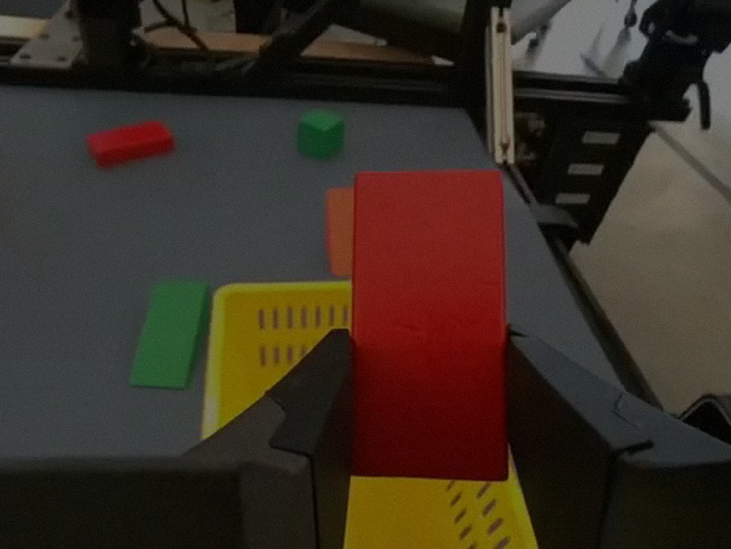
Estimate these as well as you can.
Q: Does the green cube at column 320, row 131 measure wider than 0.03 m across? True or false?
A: true
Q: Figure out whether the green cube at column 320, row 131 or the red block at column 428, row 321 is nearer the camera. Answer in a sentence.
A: The red block is the nearer one.
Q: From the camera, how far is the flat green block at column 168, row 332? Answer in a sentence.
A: I'd say 0.273 m.
